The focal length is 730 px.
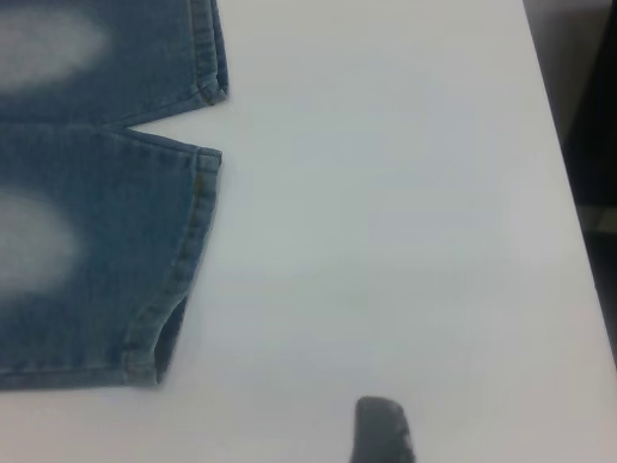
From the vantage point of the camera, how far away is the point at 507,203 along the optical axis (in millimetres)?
518

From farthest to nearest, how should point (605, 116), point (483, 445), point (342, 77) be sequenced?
point (605, 116)
point (342, 77)
point (483, 445)

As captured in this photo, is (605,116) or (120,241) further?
(605,116)

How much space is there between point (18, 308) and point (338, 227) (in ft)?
0.714

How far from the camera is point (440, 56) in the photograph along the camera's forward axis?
1.978 ft

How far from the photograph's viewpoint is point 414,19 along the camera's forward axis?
62.8 centimetres

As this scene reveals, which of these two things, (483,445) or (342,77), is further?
(342,77)

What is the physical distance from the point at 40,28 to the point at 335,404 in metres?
0.418

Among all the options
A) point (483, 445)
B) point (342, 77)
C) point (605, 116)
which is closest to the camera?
point (483, 445)

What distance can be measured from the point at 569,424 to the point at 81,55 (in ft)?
1.518

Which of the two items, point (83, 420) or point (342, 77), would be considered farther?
point (342, 77)

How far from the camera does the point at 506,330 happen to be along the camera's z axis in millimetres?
461

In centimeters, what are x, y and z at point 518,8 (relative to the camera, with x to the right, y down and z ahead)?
(17.8, -18.9, 63.7)

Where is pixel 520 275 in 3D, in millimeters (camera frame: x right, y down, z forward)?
(139, 29, 484)

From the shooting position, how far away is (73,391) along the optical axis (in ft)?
1.421

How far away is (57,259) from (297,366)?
179 millimetres

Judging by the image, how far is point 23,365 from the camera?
1.440 ft

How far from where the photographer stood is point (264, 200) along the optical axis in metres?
0.519

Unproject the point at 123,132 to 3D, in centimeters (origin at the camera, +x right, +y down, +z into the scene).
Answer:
(-13.6, -7.3, 53.7)

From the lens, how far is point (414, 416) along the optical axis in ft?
1.400

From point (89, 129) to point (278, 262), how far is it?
0.581 ft

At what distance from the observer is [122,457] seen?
411 mm

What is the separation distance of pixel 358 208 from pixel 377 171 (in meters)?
0.037
